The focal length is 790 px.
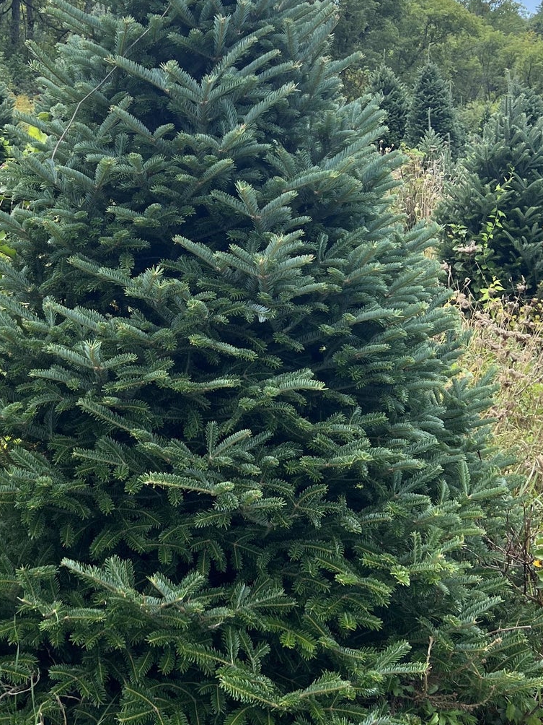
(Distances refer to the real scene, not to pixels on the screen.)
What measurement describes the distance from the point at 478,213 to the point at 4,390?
5.38 m

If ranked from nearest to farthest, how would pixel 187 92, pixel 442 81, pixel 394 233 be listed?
pixel 187 92
pixel 394 233
pixel 442 81

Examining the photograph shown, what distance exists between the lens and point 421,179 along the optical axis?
950 centimetres

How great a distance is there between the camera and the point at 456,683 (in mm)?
2675

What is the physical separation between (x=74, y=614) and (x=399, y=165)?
1.67 metres

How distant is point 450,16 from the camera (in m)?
41.0

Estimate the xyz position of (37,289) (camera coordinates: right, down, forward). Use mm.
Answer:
(-737, -229, 2408)

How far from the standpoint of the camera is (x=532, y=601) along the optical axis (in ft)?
10.0

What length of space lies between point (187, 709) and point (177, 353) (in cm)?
97

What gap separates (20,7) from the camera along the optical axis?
1216 inches

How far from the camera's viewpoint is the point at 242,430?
2228mm

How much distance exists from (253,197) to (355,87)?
31554 mm

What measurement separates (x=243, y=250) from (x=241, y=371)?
0.39m

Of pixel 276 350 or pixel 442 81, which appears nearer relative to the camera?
pixel 276 350

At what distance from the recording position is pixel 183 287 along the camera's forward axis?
2177mm

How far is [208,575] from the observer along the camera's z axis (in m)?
2.39

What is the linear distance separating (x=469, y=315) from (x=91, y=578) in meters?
4.95

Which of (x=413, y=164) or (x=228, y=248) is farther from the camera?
(x=413, y=164)

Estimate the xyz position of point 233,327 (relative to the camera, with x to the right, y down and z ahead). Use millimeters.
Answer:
(-114, -107, 2309)

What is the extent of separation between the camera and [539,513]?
146 inches

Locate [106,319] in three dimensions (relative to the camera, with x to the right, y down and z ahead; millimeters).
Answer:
(-483, -127, 2266)

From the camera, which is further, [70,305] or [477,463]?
[477,463]

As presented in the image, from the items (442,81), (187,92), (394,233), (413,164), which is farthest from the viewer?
(442,81)
